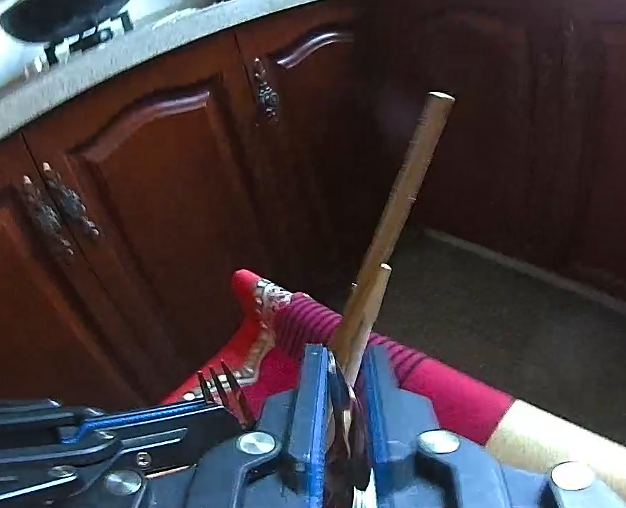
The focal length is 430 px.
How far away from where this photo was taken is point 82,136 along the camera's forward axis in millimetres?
577

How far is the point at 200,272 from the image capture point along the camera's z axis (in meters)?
0.798

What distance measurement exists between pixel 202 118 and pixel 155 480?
2.300ft

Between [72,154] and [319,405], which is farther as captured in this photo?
[72,154]

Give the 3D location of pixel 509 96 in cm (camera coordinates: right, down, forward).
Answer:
(38.8, -31.4, 76.0)

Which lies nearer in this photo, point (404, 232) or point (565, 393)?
point (565, 393)

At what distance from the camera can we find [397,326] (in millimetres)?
1006

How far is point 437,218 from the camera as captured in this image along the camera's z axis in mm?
1136

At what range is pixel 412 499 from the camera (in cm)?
6.7

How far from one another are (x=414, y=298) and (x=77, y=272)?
77.2 cm

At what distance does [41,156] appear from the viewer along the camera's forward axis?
544 mm

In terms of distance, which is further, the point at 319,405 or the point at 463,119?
the point at 463,119

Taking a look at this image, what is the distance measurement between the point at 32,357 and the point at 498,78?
100.6 centimetres

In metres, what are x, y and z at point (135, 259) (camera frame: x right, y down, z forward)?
(-0.305, 0.010, 0.703)

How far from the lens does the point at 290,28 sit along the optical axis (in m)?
0.739

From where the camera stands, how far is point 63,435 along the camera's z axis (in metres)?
0.122

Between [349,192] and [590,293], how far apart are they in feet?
2.024
